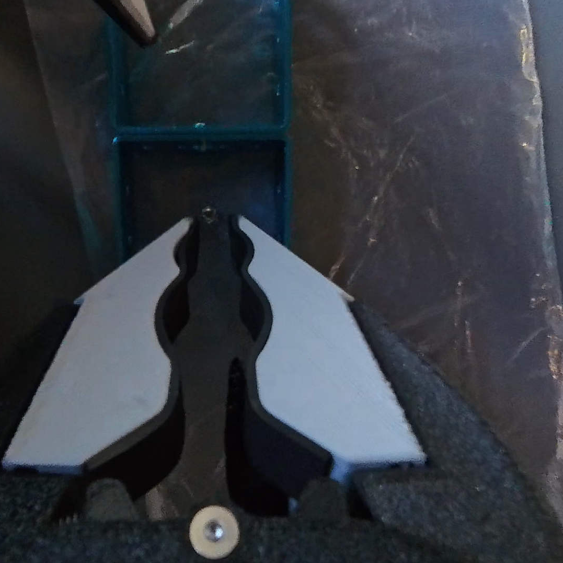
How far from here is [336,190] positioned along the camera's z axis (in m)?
0.163

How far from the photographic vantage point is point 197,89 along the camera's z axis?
14.8cm

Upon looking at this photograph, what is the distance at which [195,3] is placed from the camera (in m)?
0.144

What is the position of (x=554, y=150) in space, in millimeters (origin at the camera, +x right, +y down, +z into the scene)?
(100, -50, 175)

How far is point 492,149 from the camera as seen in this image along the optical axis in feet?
0.559

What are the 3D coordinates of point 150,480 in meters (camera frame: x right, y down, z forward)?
(-0.024, 0.035, 0.073)

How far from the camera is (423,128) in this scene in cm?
16.5

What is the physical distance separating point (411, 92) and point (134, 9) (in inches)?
4.09

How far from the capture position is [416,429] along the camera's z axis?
0.239 ft

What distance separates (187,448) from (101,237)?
0.090 m

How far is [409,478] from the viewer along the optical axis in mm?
66

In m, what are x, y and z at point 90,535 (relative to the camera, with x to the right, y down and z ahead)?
(-0.024, 0.031, 0.050)

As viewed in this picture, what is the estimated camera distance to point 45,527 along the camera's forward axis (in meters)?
0.053

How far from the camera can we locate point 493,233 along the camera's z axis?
0.575 ft
